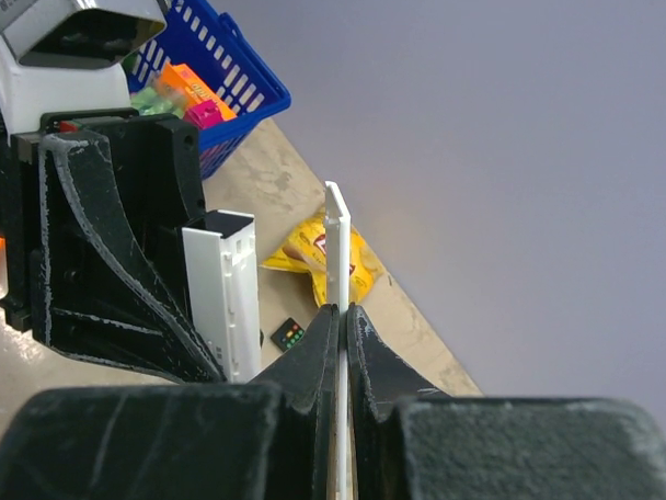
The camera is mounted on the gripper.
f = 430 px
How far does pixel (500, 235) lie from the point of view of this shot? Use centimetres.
66.7 cm
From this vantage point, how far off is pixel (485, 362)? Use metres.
0.786 m
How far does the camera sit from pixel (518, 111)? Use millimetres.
577 mm
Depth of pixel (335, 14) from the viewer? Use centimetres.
67.7 cm
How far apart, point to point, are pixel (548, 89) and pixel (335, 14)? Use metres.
0.342 m
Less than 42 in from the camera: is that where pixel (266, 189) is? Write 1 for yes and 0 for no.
1
